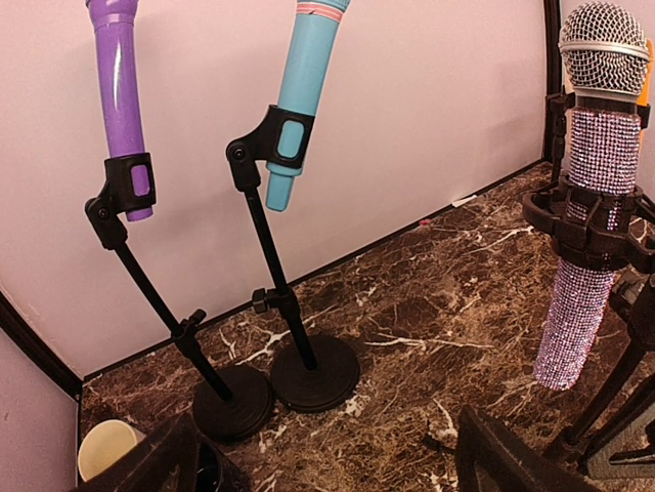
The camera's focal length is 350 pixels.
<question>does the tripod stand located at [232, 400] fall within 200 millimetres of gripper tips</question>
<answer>No</answer>
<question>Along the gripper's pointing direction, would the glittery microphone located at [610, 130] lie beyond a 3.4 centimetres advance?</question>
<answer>Yes</answer>
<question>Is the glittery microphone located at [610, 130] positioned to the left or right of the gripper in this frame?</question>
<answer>Right</answer>
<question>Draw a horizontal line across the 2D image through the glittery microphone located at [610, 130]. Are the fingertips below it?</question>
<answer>Yes</answer>
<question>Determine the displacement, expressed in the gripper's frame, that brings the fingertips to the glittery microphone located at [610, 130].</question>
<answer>Right 139 millimetres, up 89 millimetres, forward 74 millimetres</answer>
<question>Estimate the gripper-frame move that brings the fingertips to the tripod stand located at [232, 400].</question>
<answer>Left 111 millimetres, down 248 millimetres, forward 226 millimetres</answer>
